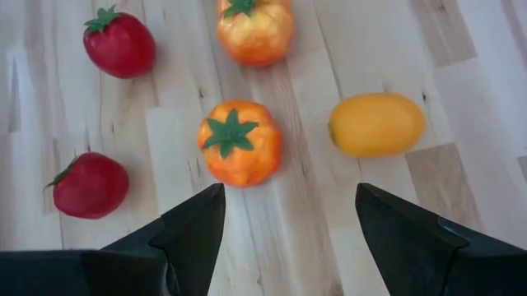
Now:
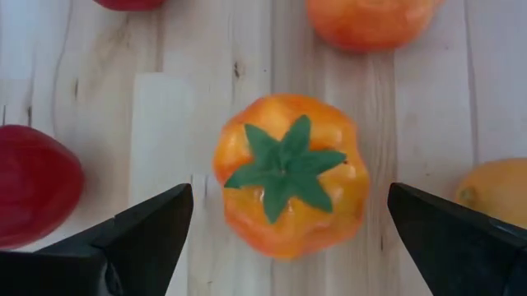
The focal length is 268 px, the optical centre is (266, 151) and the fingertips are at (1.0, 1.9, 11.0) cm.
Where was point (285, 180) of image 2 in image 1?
[229, 140]
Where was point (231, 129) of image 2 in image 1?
[203, 124]
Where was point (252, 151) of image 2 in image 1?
[212, 130]
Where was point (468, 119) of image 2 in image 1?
[335, 86]
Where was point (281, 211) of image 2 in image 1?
[228, 155]
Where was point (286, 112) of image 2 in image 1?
[226, 108]
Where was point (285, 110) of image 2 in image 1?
[225, 108]
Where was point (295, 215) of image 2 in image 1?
[237, 155]
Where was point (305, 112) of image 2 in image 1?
[235, 106]
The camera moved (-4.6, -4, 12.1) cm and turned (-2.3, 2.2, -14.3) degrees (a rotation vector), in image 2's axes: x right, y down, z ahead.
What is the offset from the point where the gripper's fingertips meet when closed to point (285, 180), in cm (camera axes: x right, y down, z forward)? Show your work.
In image 1: (229, 140)
Lens distortion: small
Corrected for the turn = (229, 140) rotated by (2.3, -2.2, 14.3) degrees = (224, 119)
Parallax in x = 224 − 285 = -61 px
Pixels from centre = 224 − 266 = -42 px
Depth = (focal length × move right − pixels from centre × move ahead) / parallax = (268 × (-4.6) − (-42) × 12.1) / (-61) = (-1232.8 − (-508.2)) / (-61) = -724.6 / (-61) = 11.9 cm
Right of the camera = (x − centre x) × depth / focal length = (285 − 266) × 11.9 / 268 = 0.8 cm
Down from the camera = (y − centre y) × depth / focal length = (180 − 151) × 11.9 / 268 = 1.3 cm
From the fingertips = (right, down, depth) − fingertips = (0.8, 1.3, 11.9) − (1.0, 1.9, 11.0) = (-0.2, -0.6, 0.9) cm
Is that point where the fingertips would close? maybe
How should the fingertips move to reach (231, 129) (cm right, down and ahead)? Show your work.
In image 1: (203, 124)
Lens distortion: small
Corrected for the turn = (203, 124) rotated by (2.3, -2.2, 14.3) degrees = (202, 97)
Parallax in y = 97 − 129 = -32 px
Pixels from centre = 97 − 151 = -54 px
Depth = (focal length × move down − pixels from centre × move ahead) / parallax = (268 × (-4) − (-54) × 12.1) / (-32) = (-1072 − (-653.4)) / (-32) = -418.6 / (-32) = 13.1 cm
Right of the camera = (x − centre x) × depth / focal length = (231 − 266) × 13.1 / 268 = -1.7 cm
Down from the camera = (y − centre y) × depth / focal length = (129 − 151) × 13.1 / 268 = -1.1 cm
From the fingertips = (right, down, depth) − fingertips = (-1.7, -1.1, 13.1) − (1.0, 1.9, 11.0) = (-2.7, -3.0, 2.1) cm
Is that point where the fingertips would close? no
